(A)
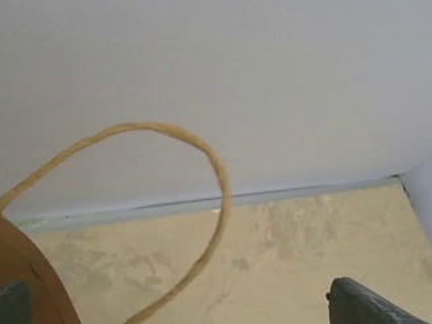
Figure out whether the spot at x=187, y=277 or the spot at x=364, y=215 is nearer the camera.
The spot at x=187, y=277
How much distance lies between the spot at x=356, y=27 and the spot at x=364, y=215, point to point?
42.6cm
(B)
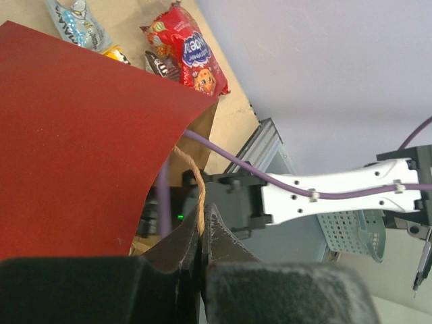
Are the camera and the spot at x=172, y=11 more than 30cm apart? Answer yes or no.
Yes
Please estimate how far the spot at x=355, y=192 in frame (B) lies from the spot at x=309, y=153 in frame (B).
56.5cm
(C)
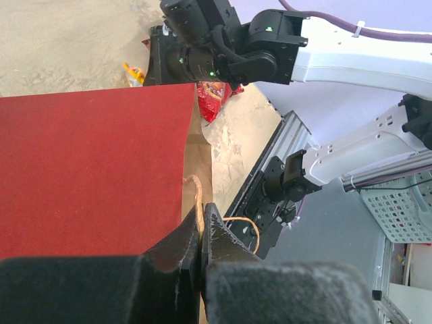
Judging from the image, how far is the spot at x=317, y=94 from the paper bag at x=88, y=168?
67.4cm
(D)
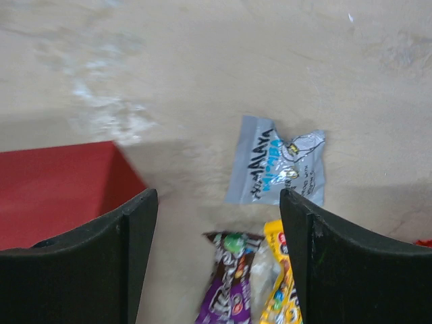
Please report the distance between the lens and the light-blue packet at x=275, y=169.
26.5cm
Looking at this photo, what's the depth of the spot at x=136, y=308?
11.2cm
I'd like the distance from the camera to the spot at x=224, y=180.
28.8cm
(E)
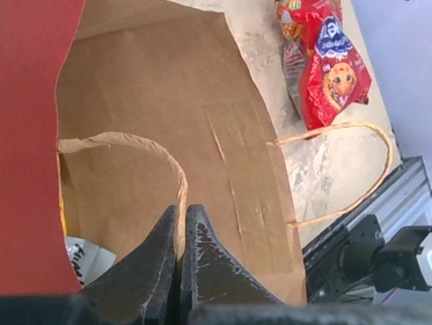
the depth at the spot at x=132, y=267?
9.2cm
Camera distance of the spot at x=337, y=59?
62.0cm
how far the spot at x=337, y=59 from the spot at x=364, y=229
30.0cm
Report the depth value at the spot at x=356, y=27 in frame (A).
40.1cm
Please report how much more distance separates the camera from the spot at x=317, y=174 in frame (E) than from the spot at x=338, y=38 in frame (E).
9.6cm
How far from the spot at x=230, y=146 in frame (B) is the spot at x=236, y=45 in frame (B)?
29.2cm
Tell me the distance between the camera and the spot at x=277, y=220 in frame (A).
65.8cm
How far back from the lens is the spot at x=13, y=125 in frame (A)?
34.5cm
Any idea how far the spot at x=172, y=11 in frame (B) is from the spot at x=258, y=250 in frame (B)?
59.9cm
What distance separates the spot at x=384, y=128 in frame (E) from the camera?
84.2cm
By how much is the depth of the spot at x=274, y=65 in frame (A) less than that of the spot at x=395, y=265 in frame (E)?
21.7cm
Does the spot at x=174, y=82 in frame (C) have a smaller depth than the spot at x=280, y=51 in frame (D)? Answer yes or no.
No
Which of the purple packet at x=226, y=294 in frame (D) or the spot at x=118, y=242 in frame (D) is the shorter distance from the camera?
The spot at x=118, y=242 in frame (D)
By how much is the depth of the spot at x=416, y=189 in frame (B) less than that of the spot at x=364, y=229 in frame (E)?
47.0cm
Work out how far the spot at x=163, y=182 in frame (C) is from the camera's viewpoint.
20.3cm
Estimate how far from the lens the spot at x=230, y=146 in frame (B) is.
69.1cm
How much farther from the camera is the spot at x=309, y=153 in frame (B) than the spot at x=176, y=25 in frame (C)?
54.6cm
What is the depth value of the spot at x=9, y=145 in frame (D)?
31.0cm
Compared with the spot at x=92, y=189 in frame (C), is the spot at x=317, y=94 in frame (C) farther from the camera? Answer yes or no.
Yes
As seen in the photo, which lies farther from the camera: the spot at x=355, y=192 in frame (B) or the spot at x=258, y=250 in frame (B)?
The spot at x=258, y=250 in frame (B)
